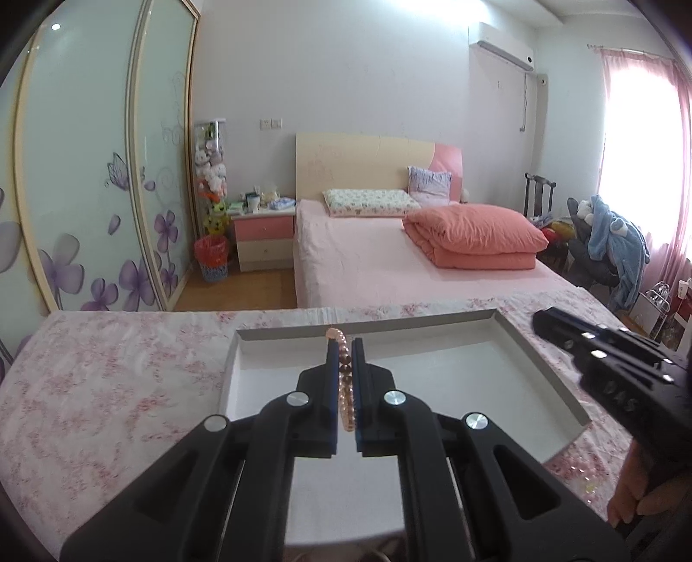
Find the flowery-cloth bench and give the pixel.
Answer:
(108, 389)

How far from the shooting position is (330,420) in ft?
0.231

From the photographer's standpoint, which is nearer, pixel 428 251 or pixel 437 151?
pixel 428 251

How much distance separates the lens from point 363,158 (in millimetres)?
1949

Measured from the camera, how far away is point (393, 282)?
104.3cm

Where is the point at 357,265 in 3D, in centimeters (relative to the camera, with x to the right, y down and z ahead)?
(5.3, -7.1, 114.7)

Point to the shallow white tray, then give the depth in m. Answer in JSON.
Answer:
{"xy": [510, 342], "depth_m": 0.281}

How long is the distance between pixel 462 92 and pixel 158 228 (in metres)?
2.691

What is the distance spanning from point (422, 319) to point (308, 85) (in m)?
2.100

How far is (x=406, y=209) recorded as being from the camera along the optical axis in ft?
5.698

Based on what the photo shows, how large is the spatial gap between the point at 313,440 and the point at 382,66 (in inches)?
95.39

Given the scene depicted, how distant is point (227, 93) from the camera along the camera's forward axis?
5.011 ft

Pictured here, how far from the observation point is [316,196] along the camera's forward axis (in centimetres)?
201.0

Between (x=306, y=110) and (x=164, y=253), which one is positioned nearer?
(x=164, y=253)

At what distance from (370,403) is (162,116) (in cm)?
191.2

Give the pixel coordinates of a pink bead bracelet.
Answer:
(346, 380)

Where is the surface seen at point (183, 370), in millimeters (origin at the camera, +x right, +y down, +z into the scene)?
(-176, 96, 239)

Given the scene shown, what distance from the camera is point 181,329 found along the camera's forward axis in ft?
0.971

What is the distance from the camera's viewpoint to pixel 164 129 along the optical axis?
1206mm

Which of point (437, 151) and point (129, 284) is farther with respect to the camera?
point (437, 151)
